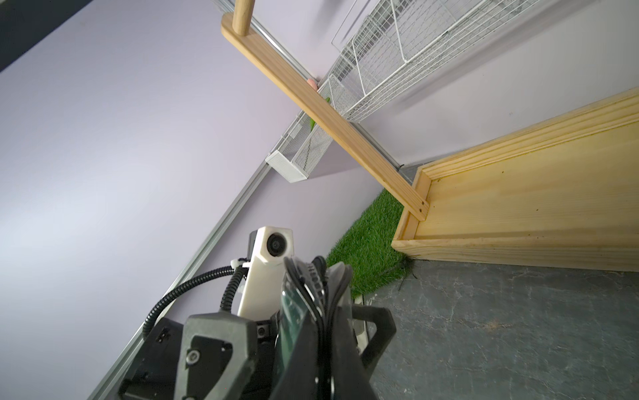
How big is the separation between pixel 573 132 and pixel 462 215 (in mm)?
211

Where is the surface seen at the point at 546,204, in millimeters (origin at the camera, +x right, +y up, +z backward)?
(363, -16, -359)

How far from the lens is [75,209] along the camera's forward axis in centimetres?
50.2

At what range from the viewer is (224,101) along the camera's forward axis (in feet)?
2.155

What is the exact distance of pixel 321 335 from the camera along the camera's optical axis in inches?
3.15

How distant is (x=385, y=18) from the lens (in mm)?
450

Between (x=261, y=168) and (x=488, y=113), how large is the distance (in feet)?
1.923

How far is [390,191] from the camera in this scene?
0.525 metres

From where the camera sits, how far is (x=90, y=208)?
1.678 ft

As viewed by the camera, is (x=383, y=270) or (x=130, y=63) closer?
(x=383, y=270)

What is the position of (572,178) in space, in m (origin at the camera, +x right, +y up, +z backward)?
(0.396, 0.023, -0.352)

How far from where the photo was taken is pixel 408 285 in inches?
19.18

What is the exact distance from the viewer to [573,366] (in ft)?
0.825

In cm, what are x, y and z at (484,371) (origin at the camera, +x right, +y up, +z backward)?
(22.6, -22.9, -30.9)

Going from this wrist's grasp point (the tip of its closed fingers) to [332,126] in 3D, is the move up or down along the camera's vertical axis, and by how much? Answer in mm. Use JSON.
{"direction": "up", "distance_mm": 185}

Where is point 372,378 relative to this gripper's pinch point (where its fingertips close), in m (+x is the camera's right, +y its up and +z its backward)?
(0.100, -0.280, -0.336)

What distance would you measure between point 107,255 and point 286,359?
64.4 centimetres

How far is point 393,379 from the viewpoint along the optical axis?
400 millimetres

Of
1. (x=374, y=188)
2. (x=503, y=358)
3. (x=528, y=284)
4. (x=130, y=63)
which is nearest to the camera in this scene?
(x=503, y=358)

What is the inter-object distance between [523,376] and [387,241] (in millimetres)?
315

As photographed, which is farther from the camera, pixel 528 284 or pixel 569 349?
pixel 528 284

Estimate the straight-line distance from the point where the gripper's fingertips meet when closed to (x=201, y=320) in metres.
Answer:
0.076

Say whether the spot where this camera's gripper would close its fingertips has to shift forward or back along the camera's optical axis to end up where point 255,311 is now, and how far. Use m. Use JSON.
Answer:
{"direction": "forward", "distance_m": 0.077}

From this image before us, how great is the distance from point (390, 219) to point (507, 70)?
38.6cm

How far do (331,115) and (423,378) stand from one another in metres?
0.470

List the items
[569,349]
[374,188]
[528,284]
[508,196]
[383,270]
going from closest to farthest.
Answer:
[569,349], [528,284], [508,196], [383,270], [374,188]
